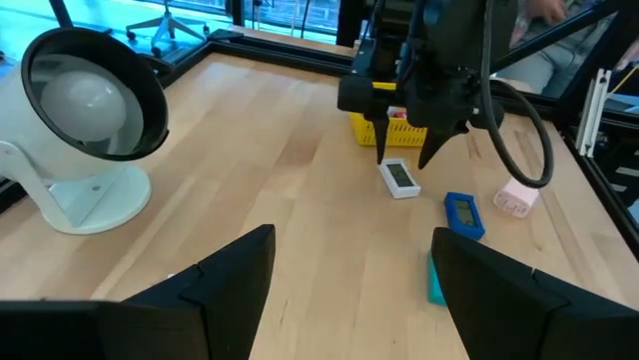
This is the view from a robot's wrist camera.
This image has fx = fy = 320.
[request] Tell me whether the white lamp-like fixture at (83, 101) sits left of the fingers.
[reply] yep
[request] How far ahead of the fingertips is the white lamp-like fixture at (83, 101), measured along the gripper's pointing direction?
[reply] 6.5 inches forward.
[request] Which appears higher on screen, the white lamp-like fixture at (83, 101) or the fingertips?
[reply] The white lamp-like fixture at (83, 101).
